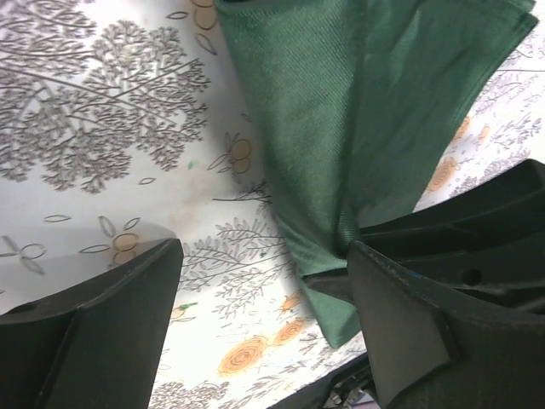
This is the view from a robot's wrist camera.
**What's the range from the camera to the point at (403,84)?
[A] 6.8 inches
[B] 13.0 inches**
A

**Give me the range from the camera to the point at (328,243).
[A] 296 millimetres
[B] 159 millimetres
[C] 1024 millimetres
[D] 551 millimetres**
B

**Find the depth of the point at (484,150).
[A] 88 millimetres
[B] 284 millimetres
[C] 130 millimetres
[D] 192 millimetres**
B

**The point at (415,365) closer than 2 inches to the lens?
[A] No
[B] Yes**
A

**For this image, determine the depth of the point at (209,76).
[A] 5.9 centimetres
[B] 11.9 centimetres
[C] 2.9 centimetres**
B

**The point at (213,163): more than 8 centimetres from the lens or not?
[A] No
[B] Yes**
B

